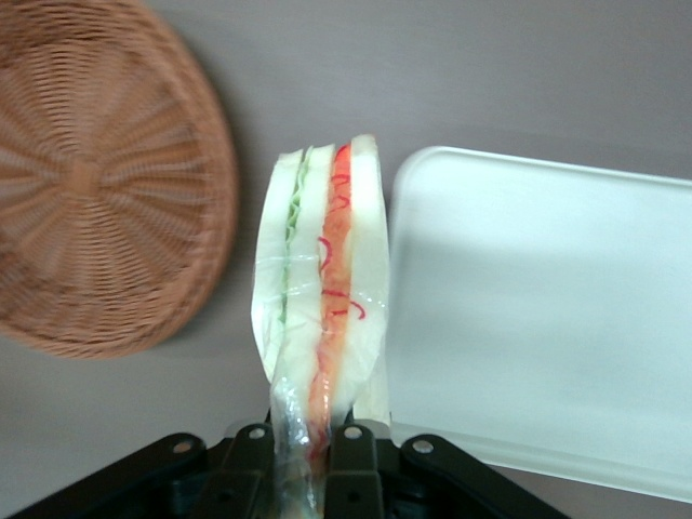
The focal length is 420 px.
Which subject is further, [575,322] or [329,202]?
[575,322]

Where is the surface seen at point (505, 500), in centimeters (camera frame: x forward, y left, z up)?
(8.9, -3.3, -5.0)

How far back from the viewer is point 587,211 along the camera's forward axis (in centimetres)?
32.5

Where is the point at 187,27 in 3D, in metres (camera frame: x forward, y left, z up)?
(0.327, 0.127, 0.187)

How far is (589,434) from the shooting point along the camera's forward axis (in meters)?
0.366

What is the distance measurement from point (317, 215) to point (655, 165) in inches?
11.48

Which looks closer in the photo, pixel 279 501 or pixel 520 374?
pixel 279 501

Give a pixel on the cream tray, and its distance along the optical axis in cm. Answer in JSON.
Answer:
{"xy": [541, 314], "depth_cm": 34.7}

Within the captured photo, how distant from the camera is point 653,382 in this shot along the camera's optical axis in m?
0.348

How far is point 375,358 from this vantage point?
13.5 centimetres

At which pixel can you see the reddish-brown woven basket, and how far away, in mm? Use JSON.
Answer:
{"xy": [97, 184], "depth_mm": 352}

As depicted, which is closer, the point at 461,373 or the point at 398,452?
the point at 398,452

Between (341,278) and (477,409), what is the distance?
0.284 metres

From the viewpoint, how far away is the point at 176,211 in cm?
34.8

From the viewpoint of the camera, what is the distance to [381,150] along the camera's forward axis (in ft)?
1.094

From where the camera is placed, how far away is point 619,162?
1.033 feet

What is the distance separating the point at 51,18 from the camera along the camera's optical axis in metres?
0.312

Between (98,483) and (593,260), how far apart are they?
1.147 feet

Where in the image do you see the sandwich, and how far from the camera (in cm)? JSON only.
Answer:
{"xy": [323, 282], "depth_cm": 14.5}

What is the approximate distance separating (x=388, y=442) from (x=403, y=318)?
0.244 metres
